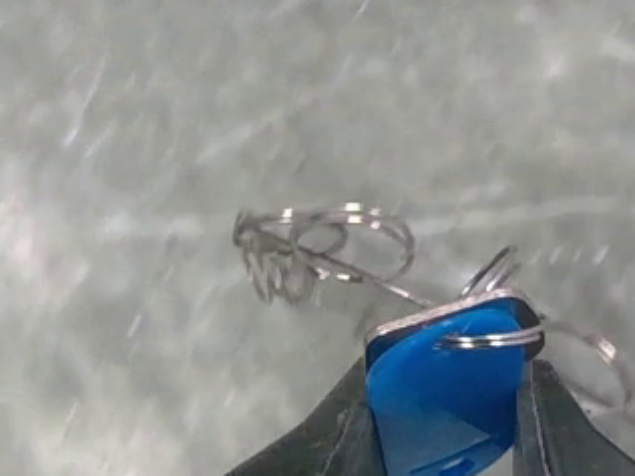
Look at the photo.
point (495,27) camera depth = 41.3 cm
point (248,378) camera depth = 39.3 cm
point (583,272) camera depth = 38.1 cm
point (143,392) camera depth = 39.8 cm
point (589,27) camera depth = 40.6 cm
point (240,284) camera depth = 40.3 cm
